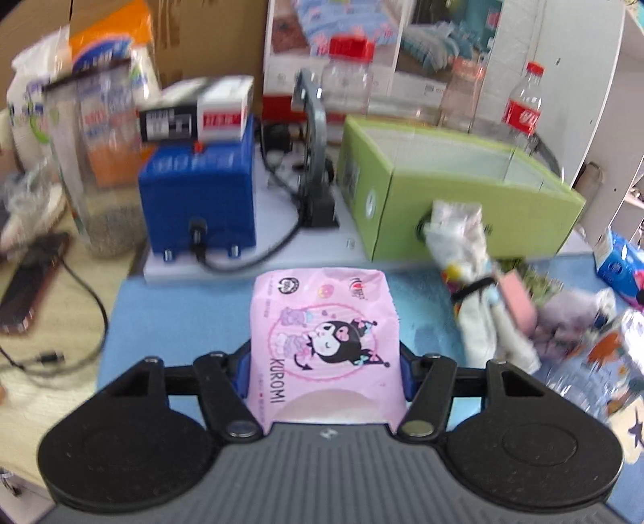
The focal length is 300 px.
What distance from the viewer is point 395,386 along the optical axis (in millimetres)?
117

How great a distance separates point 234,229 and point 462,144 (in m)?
0.315

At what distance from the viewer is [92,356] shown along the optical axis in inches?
6.84

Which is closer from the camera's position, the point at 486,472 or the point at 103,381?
the point at 486,472

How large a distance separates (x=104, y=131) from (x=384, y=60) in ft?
1.316

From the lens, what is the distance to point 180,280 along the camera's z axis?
23.5 cm

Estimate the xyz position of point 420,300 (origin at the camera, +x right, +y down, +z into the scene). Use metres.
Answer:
(0.080, 0.028, 0.261)

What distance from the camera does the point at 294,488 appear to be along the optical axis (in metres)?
0.042

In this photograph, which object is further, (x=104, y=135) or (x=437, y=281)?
(x=437, y=281)

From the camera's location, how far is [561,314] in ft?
0.580

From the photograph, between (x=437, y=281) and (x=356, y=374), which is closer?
(x=356, y=374)

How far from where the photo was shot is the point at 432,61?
39.8 cm

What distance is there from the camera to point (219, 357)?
0.327 ft

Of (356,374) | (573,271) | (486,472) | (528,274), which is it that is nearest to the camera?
(486,472)

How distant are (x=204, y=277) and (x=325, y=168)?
7.70 inches

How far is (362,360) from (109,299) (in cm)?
24.0

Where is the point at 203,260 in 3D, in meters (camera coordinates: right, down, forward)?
(-0.105, -0.007, 0.231)

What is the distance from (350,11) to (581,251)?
0.509 meters

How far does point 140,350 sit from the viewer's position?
0.186 meters

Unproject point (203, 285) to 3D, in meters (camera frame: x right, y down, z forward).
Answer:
(-0.109, 0.014, 0.241)

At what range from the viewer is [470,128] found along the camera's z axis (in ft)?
1.242

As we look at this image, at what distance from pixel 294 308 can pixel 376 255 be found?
14.2 centimetres

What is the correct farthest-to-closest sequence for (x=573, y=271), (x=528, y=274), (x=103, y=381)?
(x=573, y=271), (x=528, y=274), (x=103, y=381)
